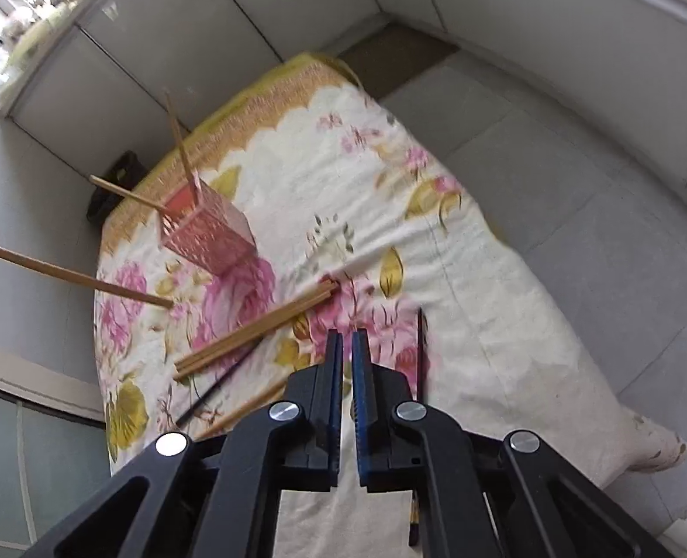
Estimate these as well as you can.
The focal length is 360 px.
Compute the norm of the vector from the surface at x=352, y=478 to the surface at x=88, y=80. (Unit: mm) Reply in plain English.
Answer:
1247 mm or so.
The surface at x=88, y=80 and the surface at x=335, y=132: which of them is farther from the lens? Reply in plain English.
Answer:
The surface at x=88, y=80 is deeper.
How much further away from here is the surface at x=259, y=367 than the surface at x=375, y=499, in mm? Reply in plain English.
Answer:
That's about 110 mm.
What is the direct line distance between the surface at x=375, y=499 and the surface at x=259, y=367, in mm? Reply in plain English.
Answer:
About 179 mm, straight-line.
